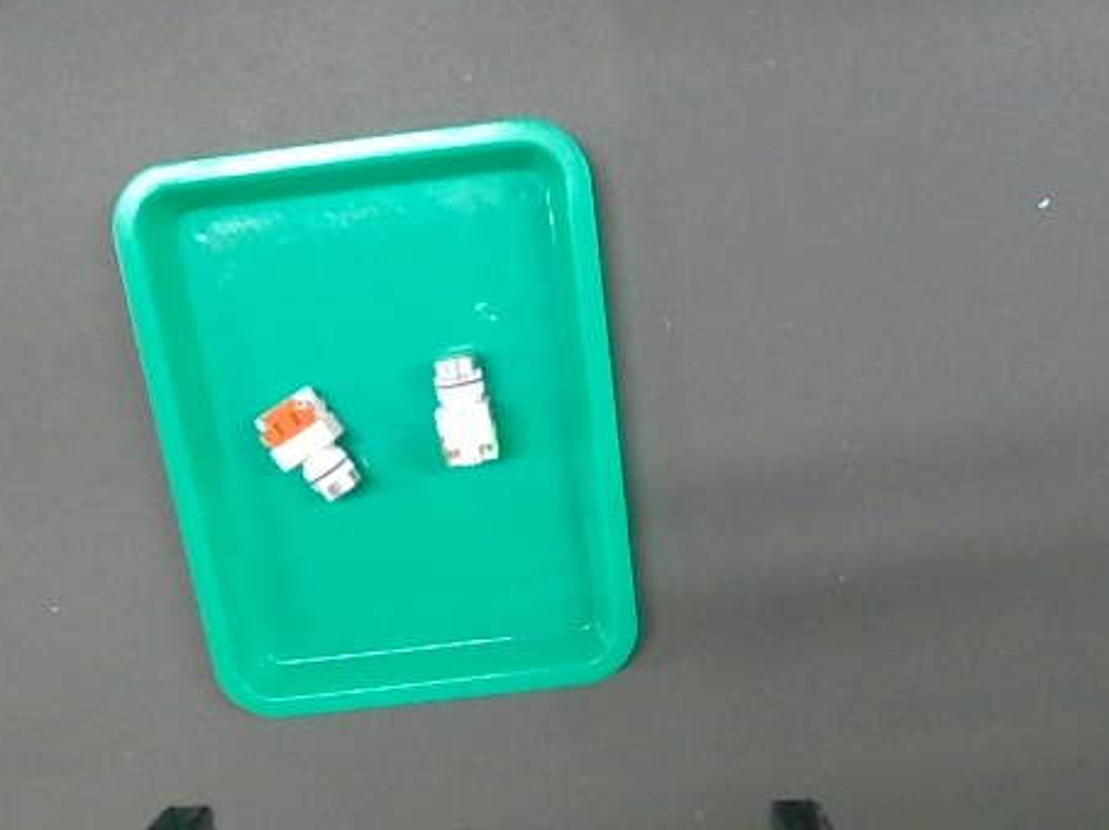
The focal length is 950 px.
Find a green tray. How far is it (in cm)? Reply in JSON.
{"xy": [323, 267], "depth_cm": 54.8}
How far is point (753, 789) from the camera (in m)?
0.644
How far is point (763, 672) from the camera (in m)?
0.620
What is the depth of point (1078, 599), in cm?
60.9
